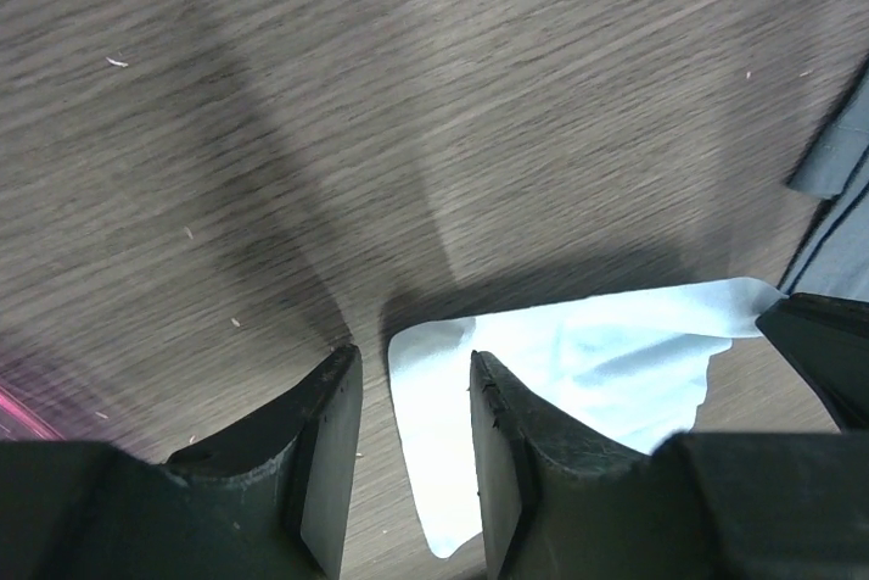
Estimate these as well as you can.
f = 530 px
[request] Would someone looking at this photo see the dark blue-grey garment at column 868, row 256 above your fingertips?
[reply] yes
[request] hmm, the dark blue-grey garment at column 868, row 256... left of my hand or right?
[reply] right
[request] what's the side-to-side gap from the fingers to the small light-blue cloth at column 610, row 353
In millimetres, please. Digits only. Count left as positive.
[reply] -71
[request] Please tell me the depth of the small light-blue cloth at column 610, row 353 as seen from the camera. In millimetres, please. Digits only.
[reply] 192
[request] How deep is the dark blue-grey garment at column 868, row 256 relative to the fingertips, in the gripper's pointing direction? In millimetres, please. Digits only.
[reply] 62
